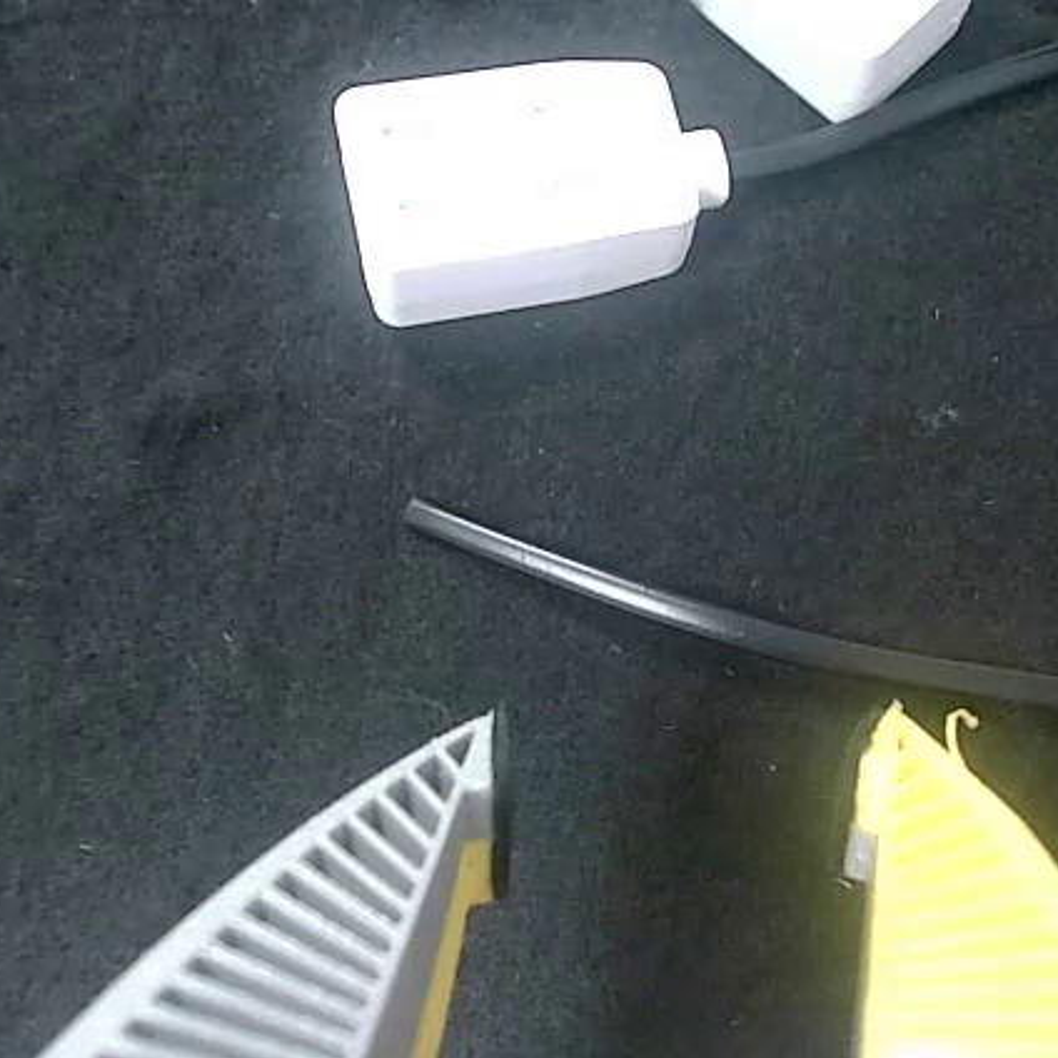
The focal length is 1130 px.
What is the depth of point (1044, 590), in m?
0.163
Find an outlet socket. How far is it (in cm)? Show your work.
Pixel: (522, 190)
Edges: (353, 211), (725, 154)
Size in pixels = √((725 − 353)² + (211 − 154)²) = 376 px
Physical size ≈ 5.5 cm
Distance from the camera = focal length × physical size ÷ size in pixels = 1130 × 5.5 ÷ 376 = 16.5 cm
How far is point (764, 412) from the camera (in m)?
0.170
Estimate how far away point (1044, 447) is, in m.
0.168
